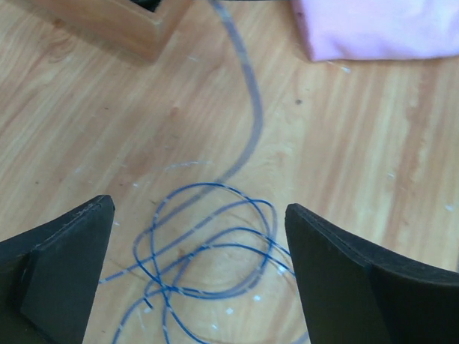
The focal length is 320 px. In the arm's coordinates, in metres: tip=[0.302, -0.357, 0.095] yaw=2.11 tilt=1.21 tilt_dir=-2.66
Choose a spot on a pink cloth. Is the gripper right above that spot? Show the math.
Pink cloth: at (389, 21)
Going straight down, the gripper lands at: (181, 231)
Offset right in the image ~ 0.174 m
Offset up in the image ~ 0.186 m
Image right, in the arm's axes = (cos(yaw), sin(yaw)) = (cos(2.11), sin(2.11)) = (-0.513, 0.858)
Image up, in the arm's axes = (-sin(yaw), cos(yaw)) = (-0.858, -0.513)
Move = offset right * image right + offset up * image up = 0.174 * (-0.513, 0.858) + 0.186 * (-0.858, -0.513) = (-0.249, 0.054) m
Target = tip + move = (0.302, -0.357) + (-0.249, 0.054) = (0.053, -0.303) m
Length of the move = sqrt((-0.249)**2 + 0.054**2) = 0.255 m
Lined up (within 0.02 m)? 0.255 >= 0.02, so no
